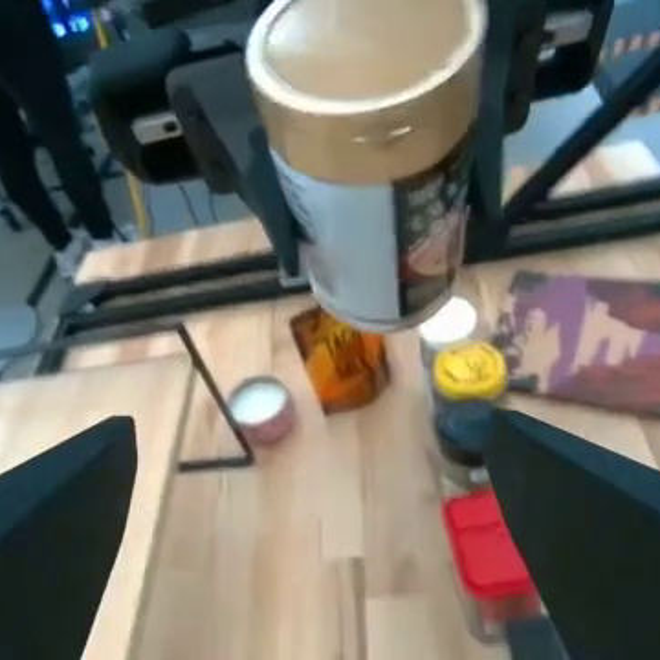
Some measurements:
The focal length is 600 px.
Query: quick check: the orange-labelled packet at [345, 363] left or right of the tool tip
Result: right
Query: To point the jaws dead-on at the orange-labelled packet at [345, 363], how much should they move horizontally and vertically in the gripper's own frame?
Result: Right: 2.3in, down: 5.8in
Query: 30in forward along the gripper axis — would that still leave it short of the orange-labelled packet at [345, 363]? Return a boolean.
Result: False
